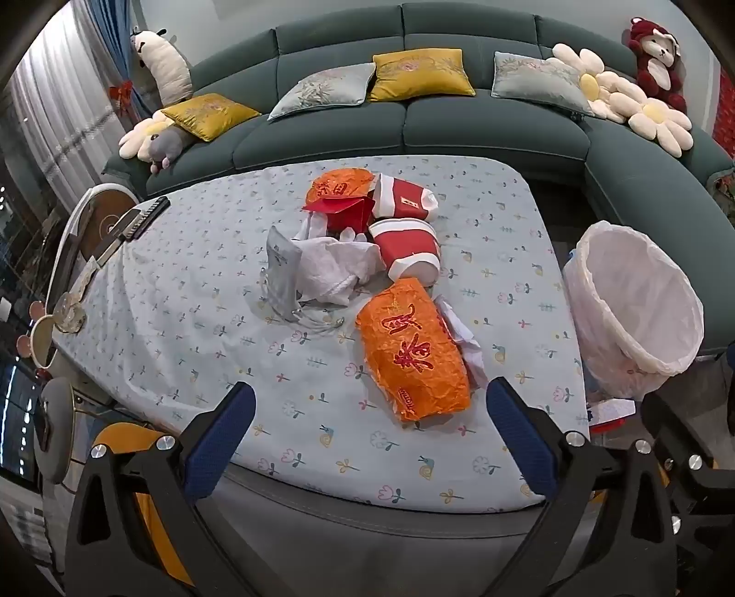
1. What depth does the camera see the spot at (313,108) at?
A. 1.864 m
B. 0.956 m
B.
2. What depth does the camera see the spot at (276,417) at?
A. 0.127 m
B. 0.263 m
B.
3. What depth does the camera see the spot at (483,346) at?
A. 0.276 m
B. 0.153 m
A.
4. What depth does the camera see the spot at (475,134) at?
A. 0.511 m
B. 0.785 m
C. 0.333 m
B.
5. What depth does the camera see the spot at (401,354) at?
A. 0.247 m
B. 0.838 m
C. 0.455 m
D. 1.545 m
A.
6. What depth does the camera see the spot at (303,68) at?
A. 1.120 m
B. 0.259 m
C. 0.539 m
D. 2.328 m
A.
